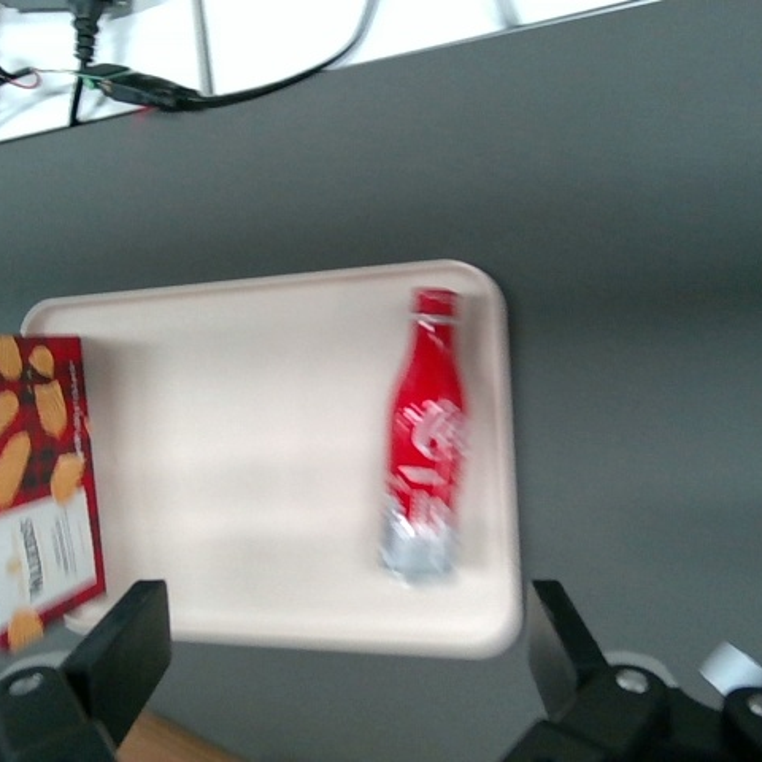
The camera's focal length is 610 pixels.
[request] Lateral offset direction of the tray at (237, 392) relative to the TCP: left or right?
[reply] left
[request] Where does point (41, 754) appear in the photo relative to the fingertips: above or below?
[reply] below
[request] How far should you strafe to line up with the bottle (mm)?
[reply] right 39
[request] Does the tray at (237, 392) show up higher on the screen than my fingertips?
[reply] yes
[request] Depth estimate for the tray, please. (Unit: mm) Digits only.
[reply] 471
